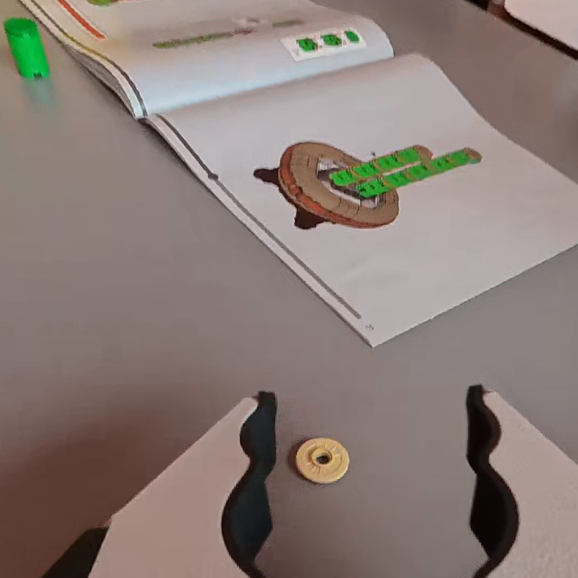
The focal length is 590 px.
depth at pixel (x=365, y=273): 26.8 cm
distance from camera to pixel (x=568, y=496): 8.6 cm
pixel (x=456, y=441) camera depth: 19.8 cm
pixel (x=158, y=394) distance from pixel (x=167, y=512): 12.3 cm
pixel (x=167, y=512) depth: 9.3 cm
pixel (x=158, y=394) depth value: 21.4 cm
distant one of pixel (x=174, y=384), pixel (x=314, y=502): pixel (x=174, y=384)
